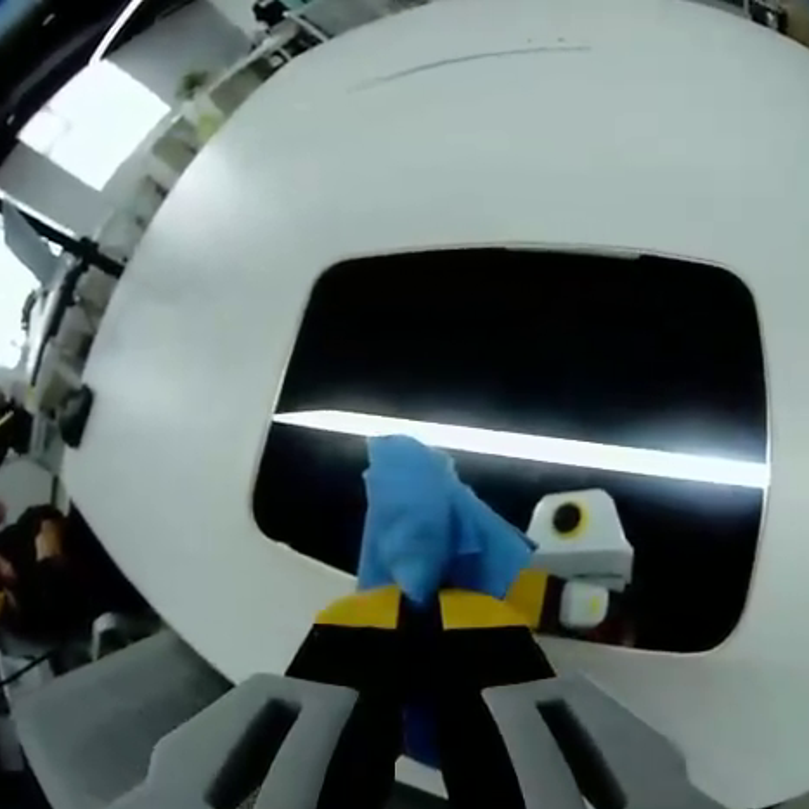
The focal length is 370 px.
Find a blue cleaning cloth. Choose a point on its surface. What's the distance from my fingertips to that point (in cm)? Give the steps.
Where the fingertips would meet: pixel (432, 572), depth ≈ 12.8 cm
Blue cleaning cloth: pixel (433, 537), depth ≈ 10.3 cm
Forward = object depth - fingertip depth = 10.3 - 12.8 = -2.5 cm
Right of the fingertips ≈ -0.2 cm
Down from the fingertips ≈ -2.2 cm
Straight-line distance = √(forward² + right² + down²) = √((-2.5)² + (-0.2)² + (-2.2)²) = 3.3 cm
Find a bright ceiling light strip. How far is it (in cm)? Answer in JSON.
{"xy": [494, 442], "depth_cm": 13.4}
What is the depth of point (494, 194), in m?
0.169
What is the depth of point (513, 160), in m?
0.171
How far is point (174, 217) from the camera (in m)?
0.434
